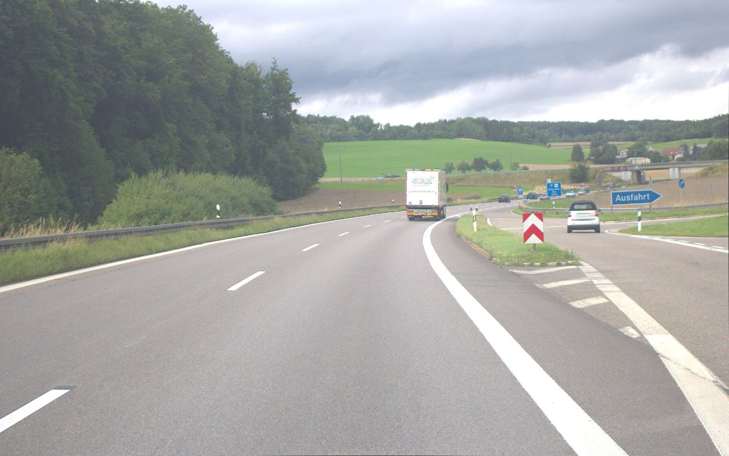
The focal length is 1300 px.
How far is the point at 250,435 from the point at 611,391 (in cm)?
338

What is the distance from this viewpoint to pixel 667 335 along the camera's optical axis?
14845 millimetres

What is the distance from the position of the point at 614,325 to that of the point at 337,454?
29.2 feet

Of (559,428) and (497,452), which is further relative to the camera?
(559,428)

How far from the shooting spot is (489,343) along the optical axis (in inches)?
561

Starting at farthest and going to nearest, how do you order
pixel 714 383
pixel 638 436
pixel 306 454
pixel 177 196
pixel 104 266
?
pixel 177 196, pixel 104 266, pixel 714 383, pixel 638 436, pixel 306 454

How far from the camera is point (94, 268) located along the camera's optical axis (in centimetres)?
2843

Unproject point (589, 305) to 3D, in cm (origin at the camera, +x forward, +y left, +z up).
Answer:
(1899, -331, -119)

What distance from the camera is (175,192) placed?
5691 cm

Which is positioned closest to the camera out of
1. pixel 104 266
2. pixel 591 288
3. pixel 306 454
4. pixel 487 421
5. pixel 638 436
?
pixel 306 454

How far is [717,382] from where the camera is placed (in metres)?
11.1

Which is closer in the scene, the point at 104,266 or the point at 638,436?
the point at 638,436

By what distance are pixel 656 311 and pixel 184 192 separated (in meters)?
41.2

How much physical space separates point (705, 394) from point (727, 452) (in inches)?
95.5

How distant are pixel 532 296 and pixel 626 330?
543 cm

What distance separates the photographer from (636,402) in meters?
10.0

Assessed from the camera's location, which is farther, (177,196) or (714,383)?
(177,196)

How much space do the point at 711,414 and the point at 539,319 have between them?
7.49 meters

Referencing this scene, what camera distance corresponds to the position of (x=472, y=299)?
66.7ft

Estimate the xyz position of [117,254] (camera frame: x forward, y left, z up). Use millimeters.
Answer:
(31648, 5962, -747)

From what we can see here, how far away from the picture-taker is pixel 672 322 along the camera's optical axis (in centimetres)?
1647

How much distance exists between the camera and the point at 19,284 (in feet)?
76.5

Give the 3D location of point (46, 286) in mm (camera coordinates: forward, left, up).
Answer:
(22964, 5579, -1103)
